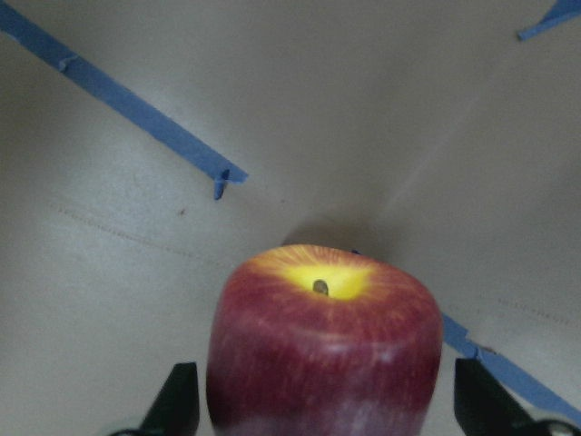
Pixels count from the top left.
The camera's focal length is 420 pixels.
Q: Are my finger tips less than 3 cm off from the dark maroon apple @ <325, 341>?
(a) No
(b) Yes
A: a
